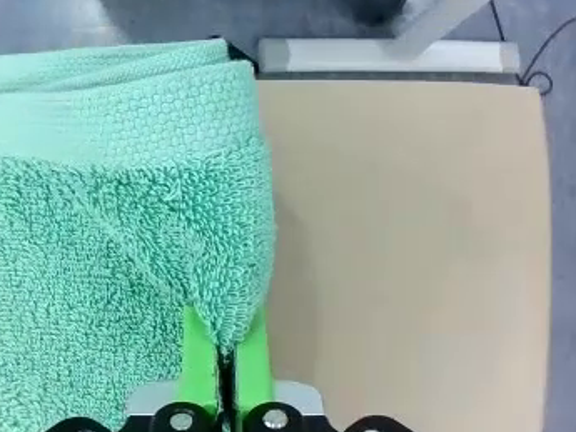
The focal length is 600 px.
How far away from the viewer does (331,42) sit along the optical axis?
3.476 ft

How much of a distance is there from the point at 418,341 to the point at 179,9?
0.997 meters

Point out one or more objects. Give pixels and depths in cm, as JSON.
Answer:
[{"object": "green towel", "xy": [22, 272], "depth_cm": 15.6}]

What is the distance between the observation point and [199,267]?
0.139 metres

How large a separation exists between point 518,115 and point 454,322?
0.081 metres

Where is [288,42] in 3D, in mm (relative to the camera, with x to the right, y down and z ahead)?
(4, -306, 1045)

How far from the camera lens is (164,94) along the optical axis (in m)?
0.141

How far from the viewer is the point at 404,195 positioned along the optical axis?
213mm

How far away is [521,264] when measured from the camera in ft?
0.718

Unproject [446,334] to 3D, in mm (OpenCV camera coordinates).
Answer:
(58, 43, 214)

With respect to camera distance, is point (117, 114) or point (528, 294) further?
point (528, 294)

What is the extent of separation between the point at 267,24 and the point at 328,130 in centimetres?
94.8

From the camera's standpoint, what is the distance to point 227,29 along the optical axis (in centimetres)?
108.7

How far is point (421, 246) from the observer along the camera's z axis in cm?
21.3

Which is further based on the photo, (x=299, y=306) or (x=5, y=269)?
(x=299, y=306)

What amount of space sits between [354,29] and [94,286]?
1.047 meters

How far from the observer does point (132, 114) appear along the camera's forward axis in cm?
14.4

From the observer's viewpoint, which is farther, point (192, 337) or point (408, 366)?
point (408, 366)
